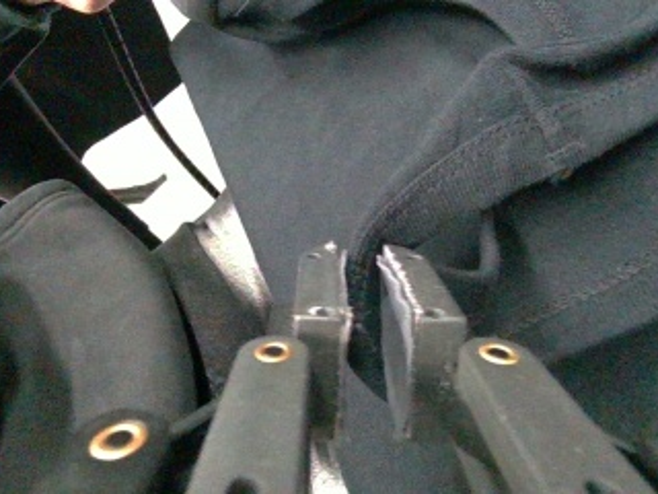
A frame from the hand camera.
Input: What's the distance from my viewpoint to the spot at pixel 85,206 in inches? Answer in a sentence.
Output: It's roughly 12.0 inches from the lens.
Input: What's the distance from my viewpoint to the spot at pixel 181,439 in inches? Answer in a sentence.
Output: It's roughly 2.2 inches from the lens.
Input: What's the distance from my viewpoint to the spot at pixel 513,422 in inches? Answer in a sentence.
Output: It's roughly 2.2 inches from the lens.
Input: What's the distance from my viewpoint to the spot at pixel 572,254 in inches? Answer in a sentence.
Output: It's roughly 5.0 inches from the lens.
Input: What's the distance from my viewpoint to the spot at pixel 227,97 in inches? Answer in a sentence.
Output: It's roughly 9.3 inches from the lens.
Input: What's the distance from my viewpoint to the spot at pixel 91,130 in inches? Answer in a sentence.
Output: It's roughly 50.3 inches from the lens.
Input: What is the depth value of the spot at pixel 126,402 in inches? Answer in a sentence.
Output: I'd estimate 8.8 inches.
